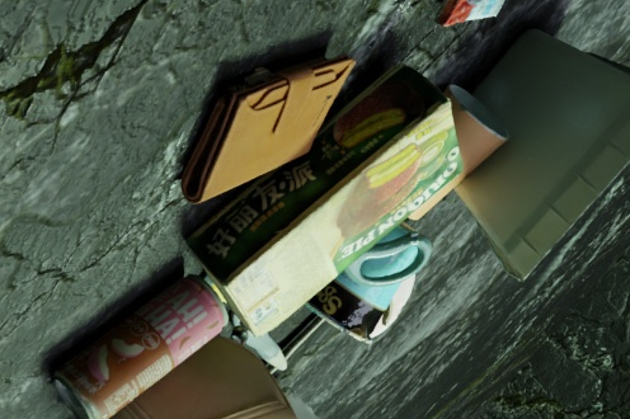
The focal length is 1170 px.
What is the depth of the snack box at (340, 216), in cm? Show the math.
Edges: (218, 292), (447, 99)
Physical span ≈ 25.3 cm
Apparent span = √((447 - 218)² + (292 - 99)²) = 299 px
Distance = focal length × physical span / apparent span = 1170 × 25.3 / 299 = 99.0 cm
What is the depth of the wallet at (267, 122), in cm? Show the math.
Edges: (188, 152), (352, 69)
Physical span ≈ 13.7 cm
Apparent span = √((352 - 188)² + (152 - 69)²) = 184 px
Distance = focal length × physical span / apparent span = 1170 × 13.7 / 184 = 87.1 cm
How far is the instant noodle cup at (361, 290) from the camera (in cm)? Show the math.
Edges: (335, 327), (425, 237)
Physical span ≈ 12.9 cm
Apparent span = √((425 - 335)² + (327 - 237)²) = 127 px
Distance = focal length × physical span / apparent span = 1170 × 12.9 / 127 = 118.8 cm
